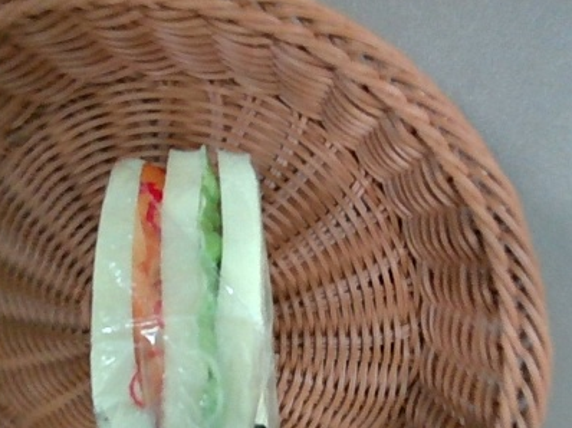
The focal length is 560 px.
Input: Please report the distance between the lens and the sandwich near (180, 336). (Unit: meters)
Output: 0.133
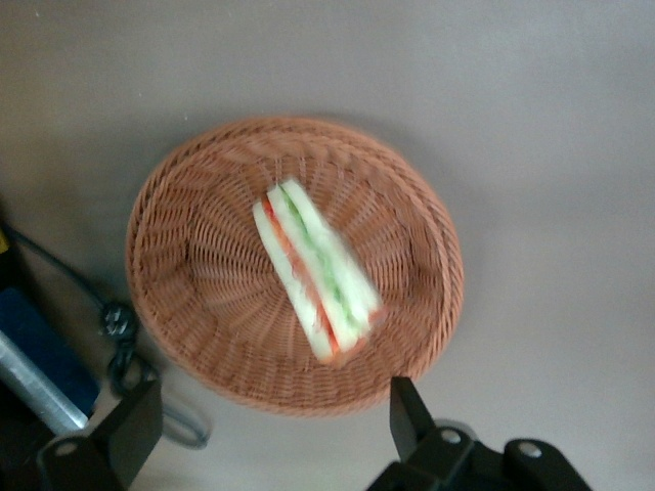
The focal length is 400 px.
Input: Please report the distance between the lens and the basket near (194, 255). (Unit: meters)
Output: 0.379
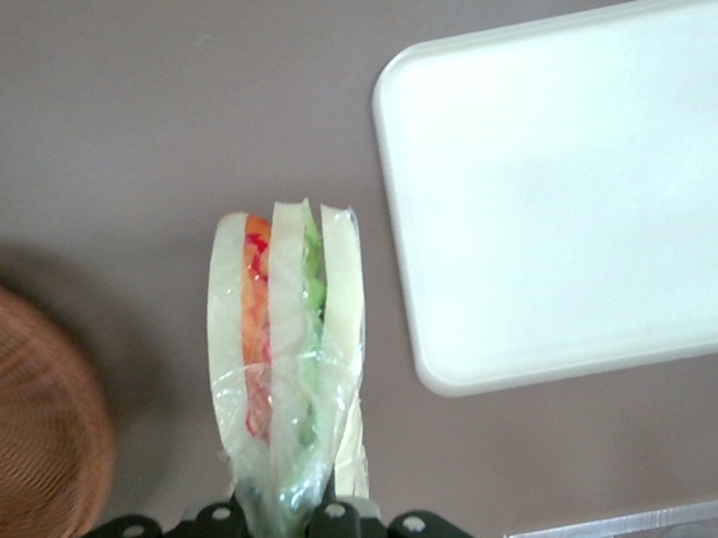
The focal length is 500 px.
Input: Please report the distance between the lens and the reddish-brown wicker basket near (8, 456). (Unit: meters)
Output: 0.406
